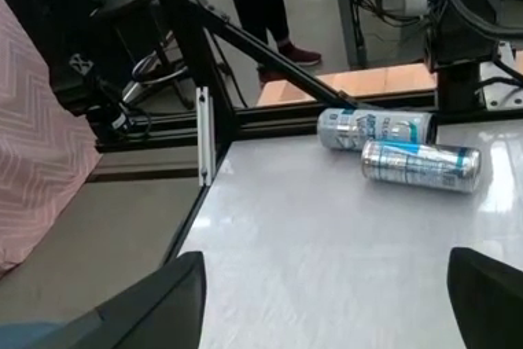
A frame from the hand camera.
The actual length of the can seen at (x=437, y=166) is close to 139mm.
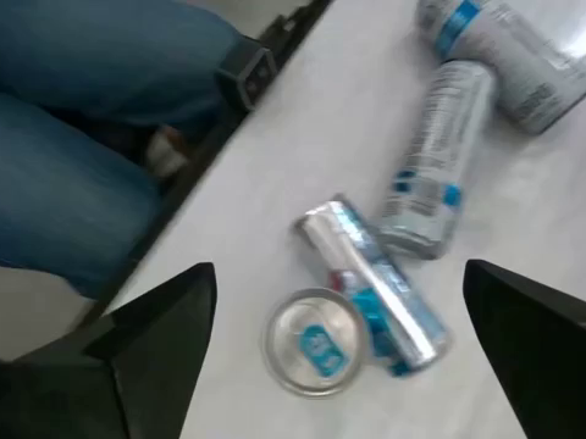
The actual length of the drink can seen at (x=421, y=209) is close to 163mm.
